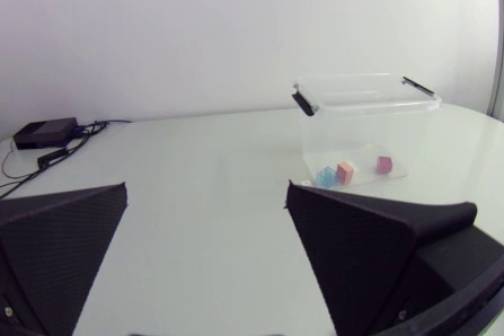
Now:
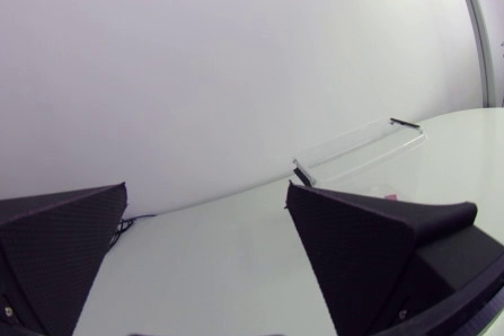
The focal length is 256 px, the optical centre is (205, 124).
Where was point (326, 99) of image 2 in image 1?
[336, 40]
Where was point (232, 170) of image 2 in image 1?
[222, 88]
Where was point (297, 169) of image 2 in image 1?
[297, 94]
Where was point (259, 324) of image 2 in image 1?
[225, 261]
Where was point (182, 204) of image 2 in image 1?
[162, 115]
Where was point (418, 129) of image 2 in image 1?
[432, 95]
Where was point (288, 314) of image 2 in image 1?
[259, 255]
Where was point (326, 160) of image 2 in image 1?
[328, 95]
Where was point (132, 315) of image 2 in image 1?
hidden
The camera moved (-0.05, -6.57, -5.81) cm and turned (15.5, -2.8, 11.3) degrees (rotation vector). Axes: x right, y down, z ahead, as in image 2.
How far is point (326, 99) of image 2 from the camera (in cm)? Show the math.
Same point in image 1: (336, 40)
Lens distortion: too large to triangulate
Depth by eye ≈ 79.5 cm
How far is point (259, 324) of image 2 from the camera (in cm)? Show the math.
Same point in image 1: (225, 261)
Lens distortion: too large to triangulate
Depth by eye ≈ 32.8 cm
